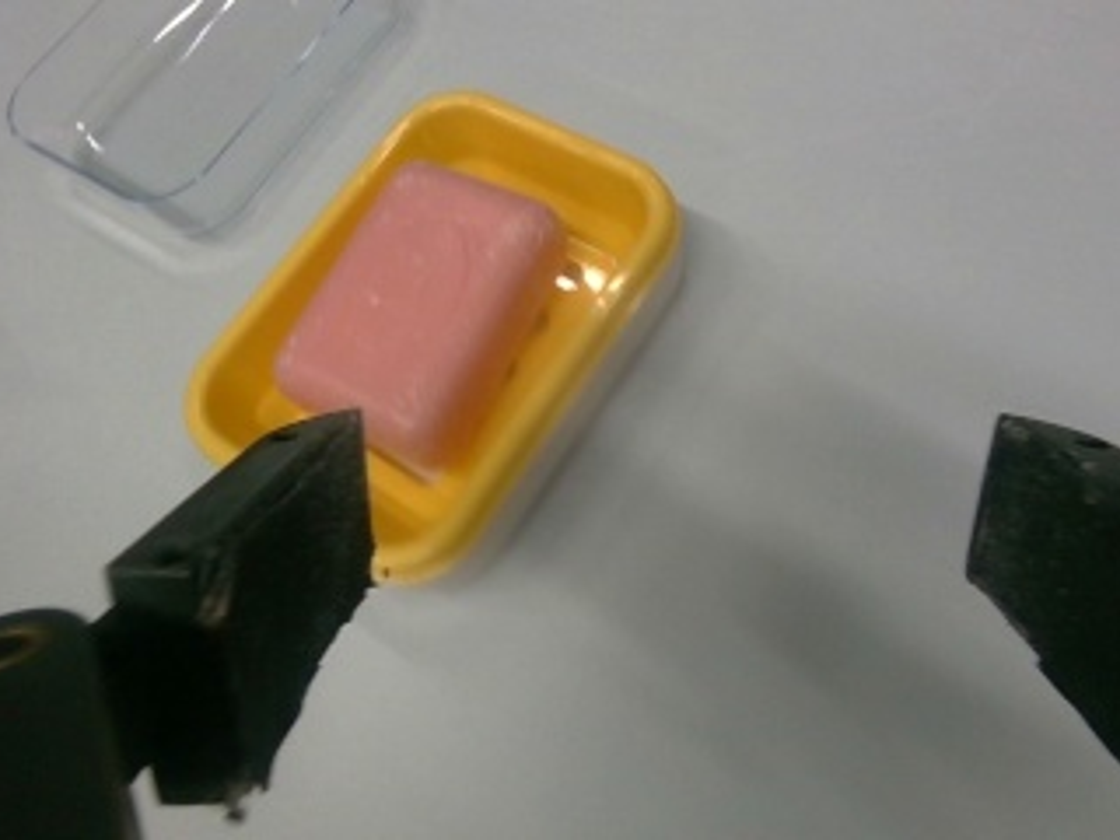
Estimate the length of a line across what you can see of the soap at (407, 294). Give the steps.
Real size: about 5.5 cm
Endpoints: (339, 252), (509, 358)
Size in the image = sqrt((509 - 339)^2 + (358 - 252)^2) = 200 px
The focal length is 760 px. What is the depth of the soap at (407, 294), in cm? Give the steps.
Depth = focal length * real size / size in the image = 760 * 5.5 / 200 = 20.9 cm
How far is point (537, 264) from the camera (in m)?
0.200
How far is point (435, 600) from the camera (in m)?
0.211
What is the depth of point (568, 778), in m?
0.190
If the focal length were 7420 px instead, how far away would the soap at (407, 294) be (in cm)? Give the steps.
Depth = focal length * real size / size in the image = 7420 * 5.5 / 200 = 204.1 cm
